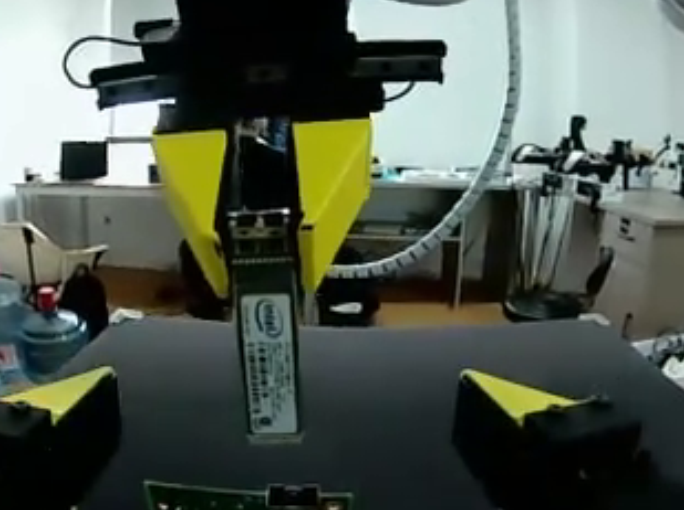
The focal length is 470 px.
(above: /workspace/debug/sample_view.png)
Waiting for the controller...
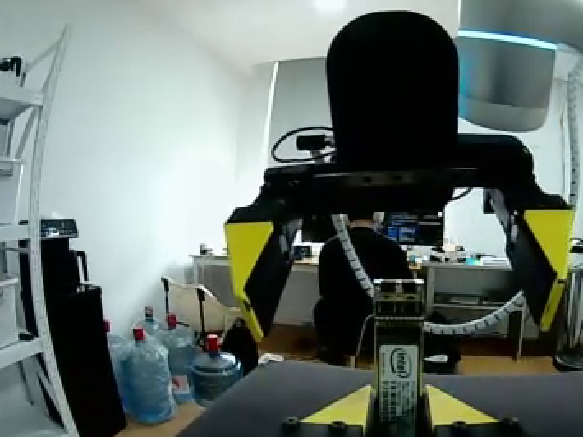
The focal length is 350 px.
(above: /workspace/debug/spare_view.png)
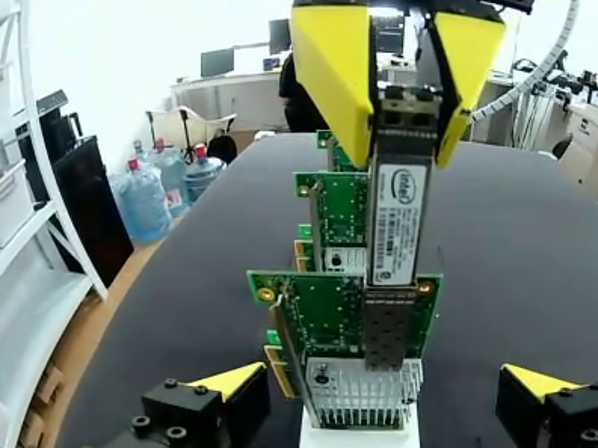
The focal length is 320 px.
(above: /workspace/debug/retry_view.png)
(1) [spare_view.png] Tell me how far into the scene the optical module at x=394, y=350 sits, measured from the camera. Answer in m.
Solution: About 0.09 m from the camera.
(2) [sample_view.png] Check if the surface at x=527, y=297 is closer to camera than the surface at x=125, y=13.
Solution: Yep
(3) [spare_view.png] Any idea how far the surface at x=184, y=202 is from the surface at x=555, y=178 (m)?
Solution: It's about 3.11 m.
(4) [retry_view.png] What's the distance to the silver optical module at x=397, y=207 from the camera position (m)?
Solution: Its depth is about 0.08 m.
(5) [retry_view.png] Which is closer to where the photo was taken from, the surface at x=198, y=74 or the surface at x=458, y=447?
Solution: Closer: the surface at x=458, y=447
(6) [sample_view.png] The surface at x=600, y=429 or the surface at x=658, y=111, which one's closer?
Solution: The surface at x=600, y=429 is closer to the camera.
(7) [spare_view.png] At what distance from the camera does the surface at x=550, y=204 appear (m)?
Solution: Close to 0.10 m.
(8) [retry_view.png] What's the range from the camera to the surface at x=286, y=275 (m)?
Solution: I'd say 0.10 m.
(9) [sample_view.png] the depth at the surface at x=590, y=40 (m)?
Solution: The depth is 2.59 m.
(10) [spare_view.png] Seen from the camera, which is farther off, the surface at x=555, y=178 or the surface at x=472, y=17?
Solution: The surface at x=555, y=178, I'd say.
